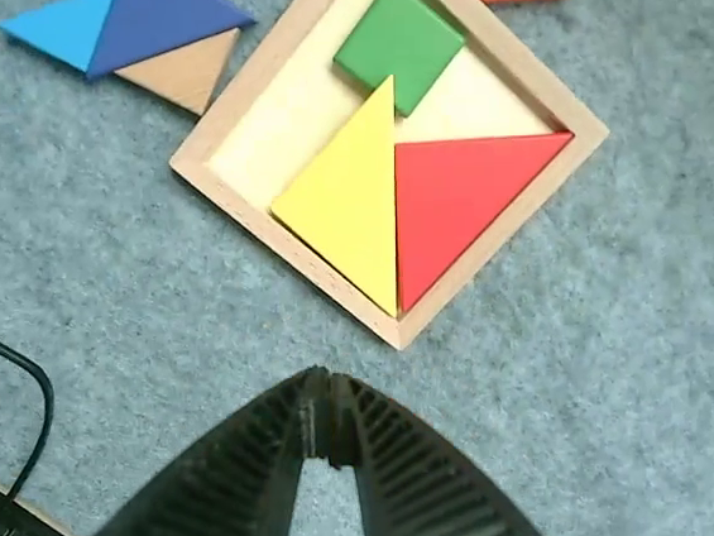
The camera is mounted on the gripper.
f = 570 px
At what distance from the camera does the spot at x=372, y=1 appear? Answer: 21.2 cm.
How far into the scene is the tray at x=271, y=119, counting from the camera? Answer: 22.2 cm.
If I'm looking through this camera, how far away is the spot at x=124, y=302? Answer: 24.1 cm.
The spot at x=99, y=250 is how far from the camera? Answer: 23.5 cm.
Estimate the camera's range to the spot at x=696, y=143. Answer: 22.7 cm.
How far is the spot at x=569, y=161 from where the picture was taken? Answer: 22.0 cm.
